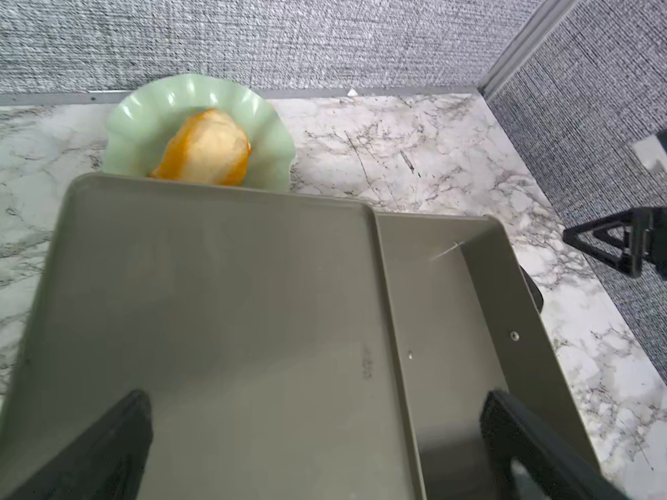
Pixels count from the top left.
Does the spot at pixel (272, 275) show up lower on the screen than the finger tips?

no

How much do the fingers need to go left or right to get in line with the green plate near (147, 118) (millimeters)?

left by 204 mm

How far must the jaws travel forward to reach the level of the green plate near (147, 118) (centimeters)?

36.9 cm

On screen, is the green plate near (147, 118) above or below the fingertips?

above

